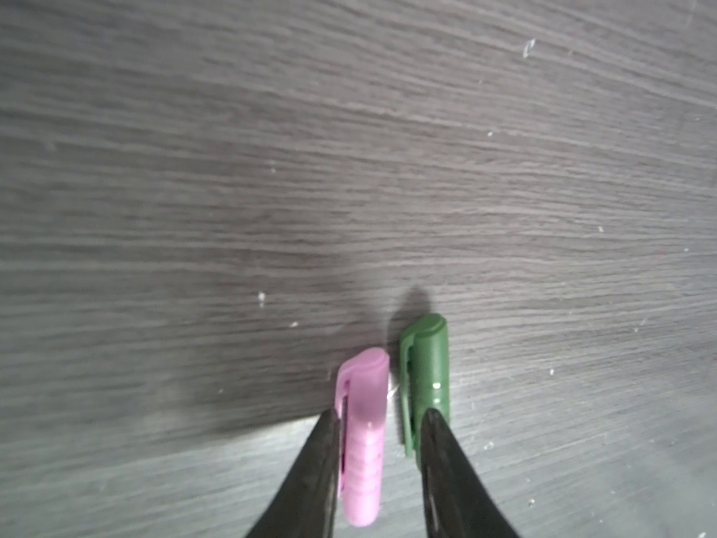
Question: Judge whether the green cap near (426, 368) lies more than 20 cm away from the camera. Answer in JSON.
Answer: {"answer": false}

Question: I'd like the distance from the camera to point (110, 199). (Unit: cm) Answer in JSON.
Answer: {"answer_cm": 7.6}

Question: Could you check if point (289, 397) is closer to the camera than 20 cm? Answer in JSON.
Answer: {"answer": true}

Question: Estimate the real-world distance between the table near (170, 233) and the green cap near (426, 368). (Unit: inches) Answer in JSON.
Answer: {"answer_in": 3.3}

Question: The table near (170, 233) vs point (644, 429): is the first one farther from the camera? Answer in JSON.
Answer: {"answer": false}

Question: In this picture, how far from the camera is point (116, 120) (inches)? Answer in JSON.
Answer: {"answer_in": 2.8}

